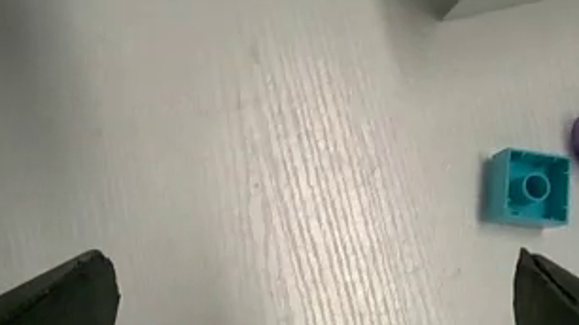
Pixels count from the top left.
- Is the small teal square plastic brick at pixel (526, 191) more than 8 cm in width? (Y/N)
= N
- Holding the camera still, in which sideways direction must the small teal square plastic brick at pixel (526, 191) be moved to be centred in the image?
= left
